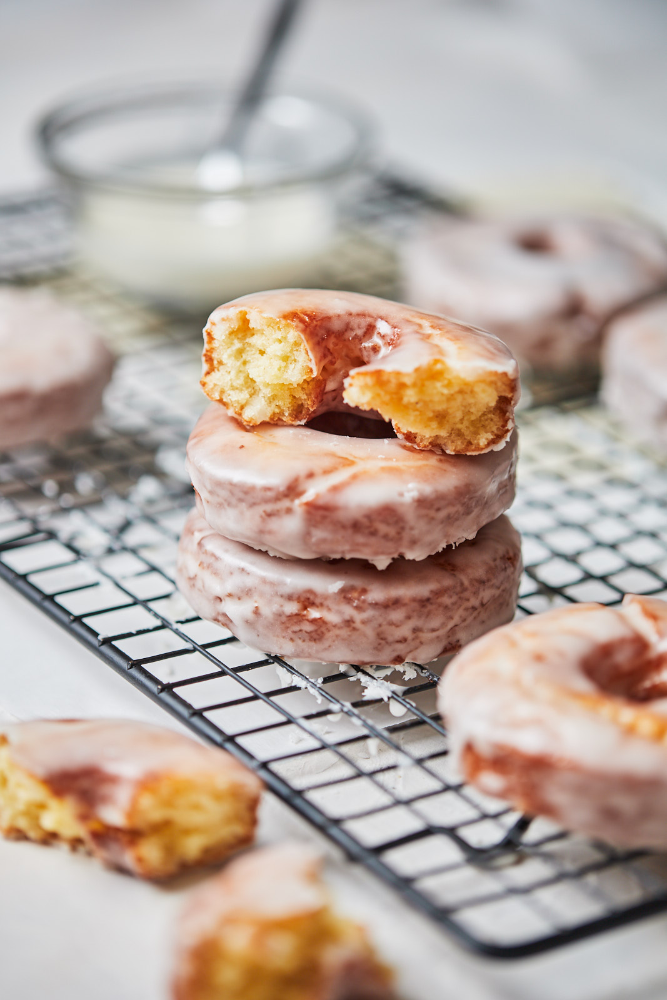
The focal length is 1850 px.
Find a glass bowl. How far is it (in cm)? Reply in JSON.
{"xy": [188, 217], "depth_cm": 64.2}
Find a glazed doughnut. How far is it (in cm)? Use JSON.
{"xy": [353, 597], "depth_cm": 43.4}
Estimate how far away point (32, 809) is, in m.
0.397
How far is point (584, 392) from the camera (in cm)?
62.6
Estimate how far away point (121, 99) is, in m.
0.715
